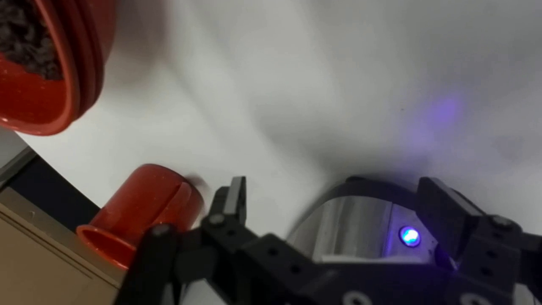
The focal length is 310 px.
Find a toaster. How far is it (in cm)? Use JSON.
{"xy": [347, 228], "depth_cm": 17.8}
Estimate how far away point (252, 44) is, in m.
0.17
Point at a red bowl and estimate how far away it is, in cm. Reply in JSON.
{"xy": [87, 55], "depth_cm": 14.0}
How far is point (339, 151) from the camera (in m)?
0.20
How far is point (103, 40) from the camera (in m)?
0.15
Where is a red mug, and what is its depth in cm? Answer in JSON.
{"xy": [148, 203], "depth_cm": 27.5}
